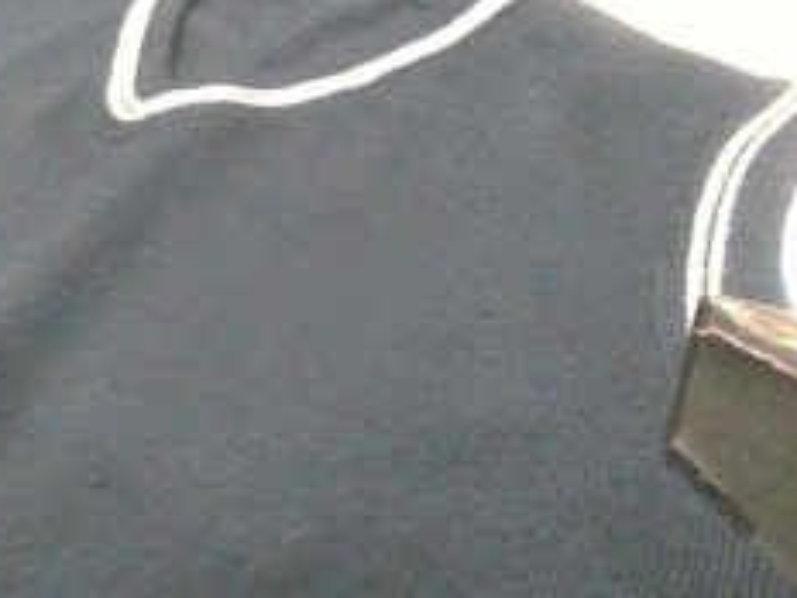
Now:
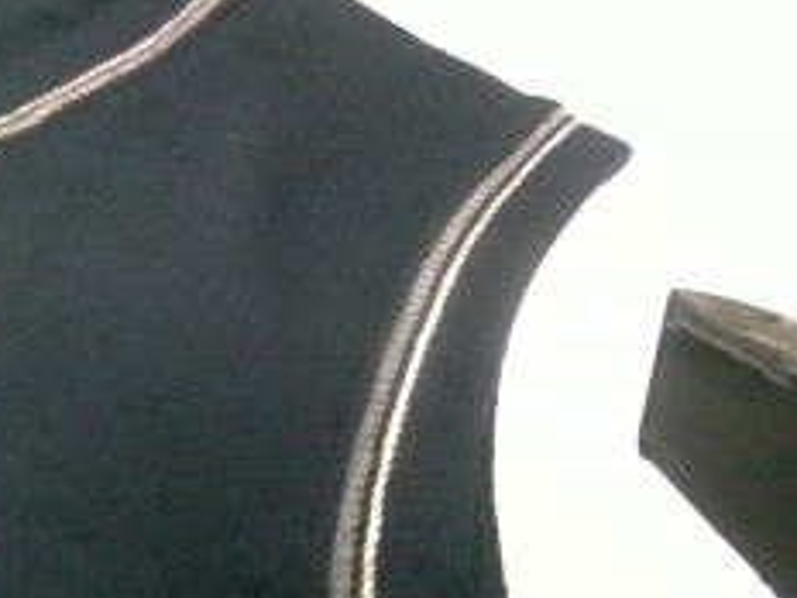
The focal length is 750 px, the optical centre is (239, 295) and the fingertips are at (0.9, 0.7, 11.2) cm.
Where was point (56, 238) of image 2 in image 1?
[406, 150]
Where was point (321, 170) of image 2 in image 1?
[606, 117]
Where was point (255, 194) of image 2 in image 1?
[558, 128]
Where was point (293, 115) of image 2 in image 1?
[573, 83]
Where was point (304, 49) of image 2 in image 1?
[572, 42]
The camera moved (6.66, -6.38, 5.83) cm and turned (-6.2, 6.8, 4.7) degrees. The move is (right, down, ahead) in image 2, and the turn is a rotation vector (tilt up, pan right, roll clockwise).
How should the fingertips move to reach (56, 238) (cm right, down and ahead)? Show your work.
Same point in image 1: (406, 150)
Lens distortion: small
Without the rotation = (406, 150) rotated by (6.2, -6.8, -4.7) degrees = (302, 57)
Shift in x = 302 - 56 = 246 px
Pixels from centre = 302 - 239 = 63 px
Depth = (focal length · move right - pixels from centre · move ahead) / shift = (750 · 6.66 - 63 · 5.83) / 246 = (4995 - 367.29) / 246 = 4627.71 / 246 = 18.8 cm
Right of the camera = (x - centre x) · depth / focal length = (56 - 239) · 18.8 / 750 = -4.6 cm
Down from the camera = (y - centre y) · depth / focal length = (238 - 295) · 18.8 / 750 = -1.4 cm
Offset = (right, down, depth) - fingertips = (-4.6, -1.4, 18.8) - (0.9, 0.7, 11.2) = (-5.5, -2.1, 7.6) cm
Between the fingers? no
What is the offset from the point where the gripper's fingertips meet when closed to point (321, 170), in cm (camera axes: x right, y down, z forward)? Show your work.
Same point in image 1: (606, 117)
Lens distortion: small
Without the rotation = (606, 117) rotated by (6.2, -6.8, -4.7) degrees = (493, 14)
Shift in x = 493 - 321 = 172 px
Pixels from centre = 493 - 239 = 254 px
Depth = (focal length · move right - pixels from centre · move ahead) / shift = (750 · 6.66 - 254 · 5.83) / 172 = (4995 - 1480.82) / 172 = 3514.18 / 172 = 20.4 cm
Right of the camera = (x - centre x) · depth / focal length = (321 - 239) · 20.4 / 750 = 2.2 cm
Down from the camera = (y - centre y) · depth / focal length = (170 - 295) · 20.4 / 750 = -3.4 cm
Offset = (right, down, depth) - fingertips = (2.2, -3.4, 20.4) - (0.9, 0.7, 11.2) = (1.3, -4.1, 9.2) cm
Between the fingers? no
